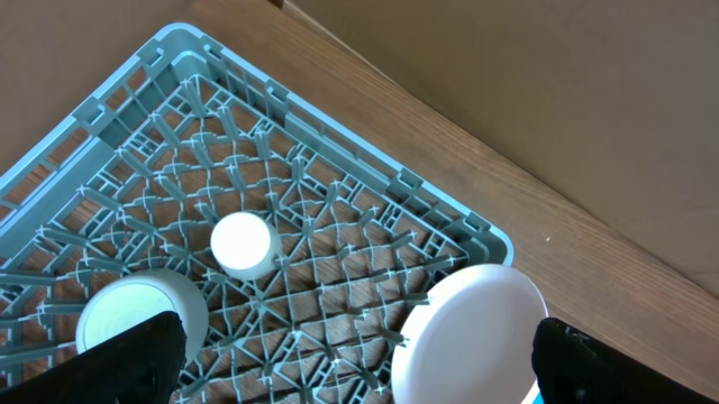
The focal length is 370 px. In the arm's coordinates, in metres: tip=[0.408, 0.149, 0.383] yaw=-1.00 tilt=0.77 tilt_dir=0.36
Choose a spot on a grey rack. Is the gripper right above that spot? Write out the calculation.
Grey rack: at (338, 213)
Going straight down, the gripper lands at: (297, 315)
Gap right in the image ~ 0.047 m
Gap up in the image ~ 0.132 m
Image right, in the arm's axes = (cos(yaw), sin(yaw)) = (cos(-1.00), sin(-1.00)) = (0.540, -0.841)
Image up, in the arm's axes = (-sin(yaw), cos(yaw)) = (0.841, 0.540)
Move = gap right * image right + gap up * image up = 0.047 * (0.540, -0.841) + 0.132 * (0.841, 0.540) = (0.136, 0.032) m
Goal = tip + move = (0.408, 0.149) + (0.136, 0.032) = (0.544, 0.181) m
Length of the move = sqrt(0.136**2 + 0.032**2) = 0.140 m
Lined up (within 0.02 m)? 0.140 >= 0.02, so no
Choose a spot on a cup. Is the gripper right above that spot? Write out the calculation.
Cup: at (242, 244)
Going straight down, the gripper lands at: (297, 315)
Gap right in the image ~ -0.063 m
Gap up in the image ~ 0.068 m
Image right, in the arm's axes = (cos(yaw), sin(yaw)) = (cos(-1.00), sin(-1.00)) = (0.540, -0.841)
Image up, in the arm's axes = (-sin(yaw), cos(yaw)) = (0.841, 0.540)
Move = gap right * image right + gap up * image up = -0.063 * (0.540, -0.841) + 0.068 * (0.841, 0.540) = (0.023, 0.090) m
Goal = tip + move = (0.408, 0.149) + (0.023, 0.090) = (0.431, 0.239) m
Length of the move = sqrt(0.023**2 + 0.090**2) = 0.093 m
Lined up (within 0.02 m)? 0.093 >= 0.02, so no
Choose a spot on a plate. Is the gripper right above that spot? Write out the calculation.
Plate: at (472, 330)
Going straight down, the gripper lands at: (297, 315)
Gap right in the image ~ 0.181 m
Gap up in the image ~ -0.014 m
Image right, in the arm's axes = (cos(yaw), sin(yaw)) = (cos(-1.00), sin(-1.00)) = (0.540, -0.841)
Image up, in the arm's axes = (-sin(yaw), cos(yaw)) = (0.841, 0.540)
Move = gap right * image right + gap up * image up = 0.181 * (0.540, -0.841) + (-0.014) * (0.841, 0.540) = (0.086, -0.160) m
Goal = tip + move = (0.408, 0.149) + (0.086, -0.160) = (0.494, -0.011) m
Length of the move = sqrt(0.086**2 + (-0.160)**2) = 0.182 m
Lined up (within 0.02 m)? 0.182 >= 0.02, so no
